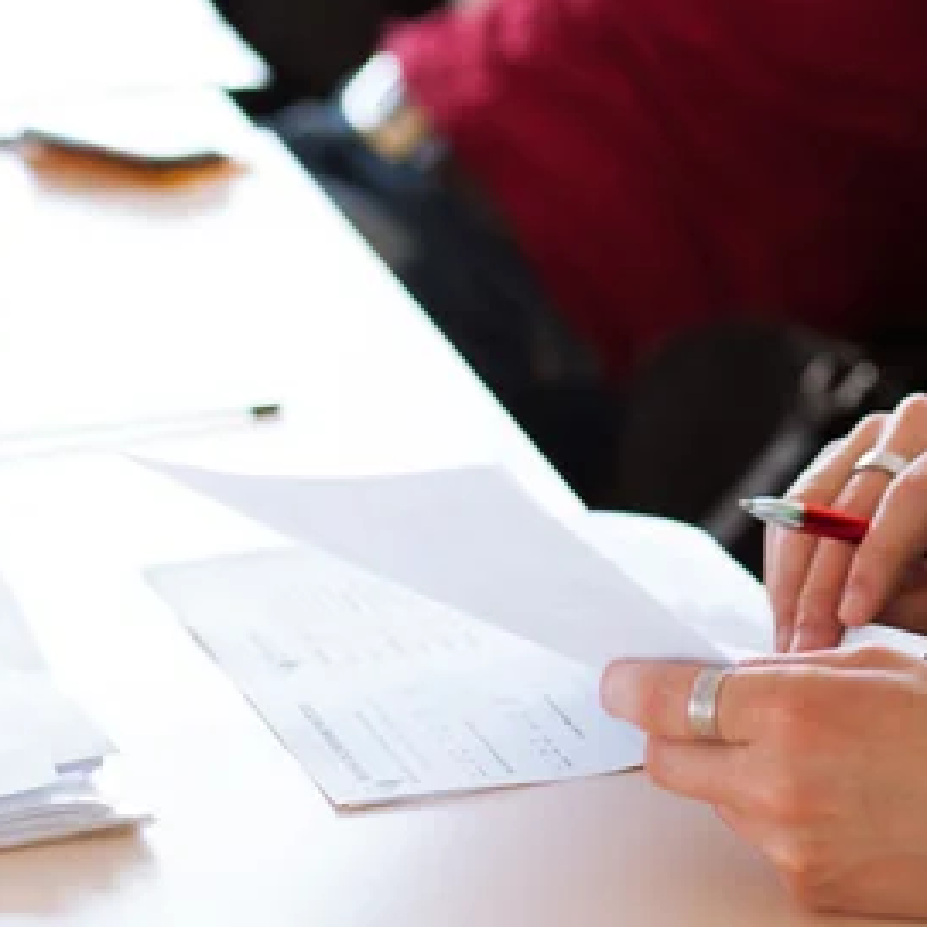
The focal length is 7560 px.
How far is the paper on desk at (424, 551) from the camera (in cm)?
233.5
